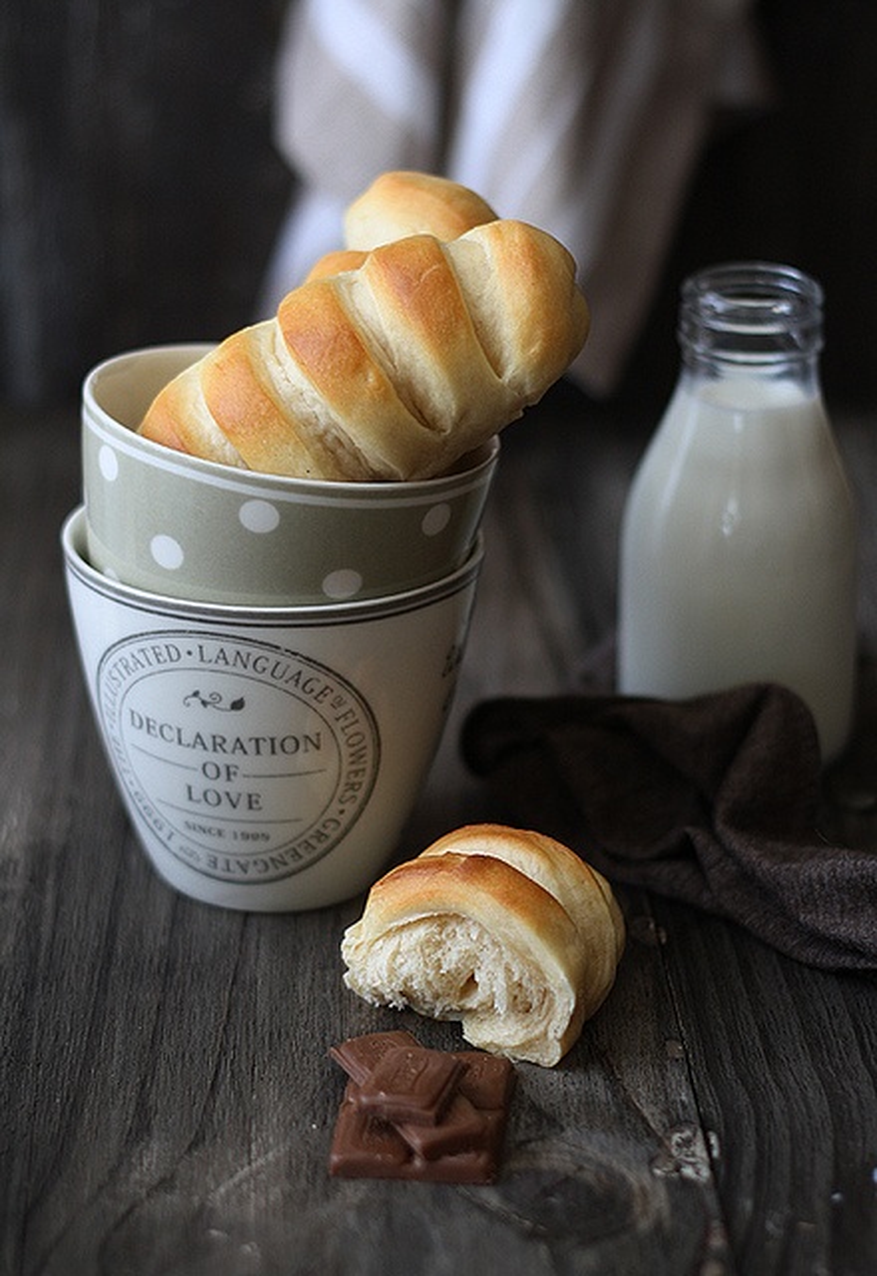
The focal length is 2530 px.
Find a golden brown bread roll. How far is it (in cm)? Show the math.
Pixel: (387, 361)
Edge pixels: (156, 441), (579, 294)
Span in pixels = √((579 - 156)² + (441 - 294)²) = 448 px
Real span ≈ 10.3 cm
Depth = focal length · real span / span in pixels = 2530 · 10.3 / 448 = 58.2 cm
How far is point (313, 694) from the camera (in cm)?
61.9
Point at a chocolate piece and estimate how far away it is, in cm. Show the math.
Pixel: (433, 1103)
Edge pixels: (341, 1105), (505, 1119)
Span in pixels = √((505 - 341)² + (1119 - 1105)²) = 165 px
Real span ≈ 3.6 cm
Depth = focal length · real span / span in pixels = 2530 · 3.6 / 165 = 55.2 cm
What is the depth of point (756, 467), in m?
0.700
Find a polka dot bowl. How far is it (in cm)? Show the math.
Pixel: (254, 513)
Edge pixels: (82, 473), (465, 557)
Span in pixels = √((465 - 82)² + (557 - 473)²) = 392 px
Real span ≈ 9.4 cm
Depth = focal length · real span / span in pixels = 2530 · 9.4 / 392 = 60.7 cm
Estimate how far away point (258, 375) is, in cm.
58.3
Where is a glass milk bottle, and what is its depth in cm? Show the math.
Pixel: (742, 511)
Edge pixels: (738, 682), (746, 264)
Span in pixels = √((746 - 738)² + (682 - 264)²) = 418 px
Real span ≈ 11.7 cm
Depth = focal length · real span / span in pixels = 2530 · 11.7 / 418 = 70.8 cm
